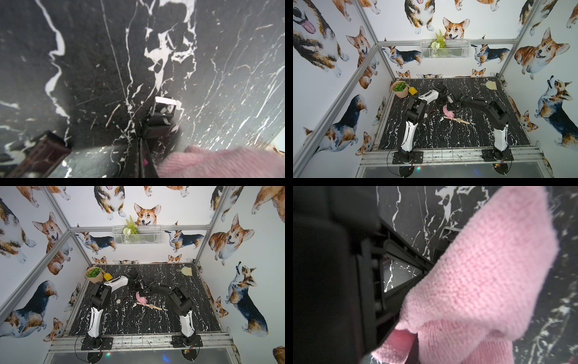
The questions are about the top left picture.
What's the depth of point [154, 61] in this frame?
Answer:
approximately 7.1 cm
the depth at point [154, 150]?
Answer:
approximately 9.9 cm
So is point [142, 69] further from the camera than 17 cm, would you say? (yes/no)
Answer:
no
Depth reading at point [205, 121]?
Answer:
approximately 12.8 cm
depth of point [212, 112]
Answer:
approximately 12.6 cm
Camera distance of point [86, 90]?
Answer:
approximately 6.1 cm
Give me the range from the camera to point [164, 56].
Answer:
approximately 7.1 cm
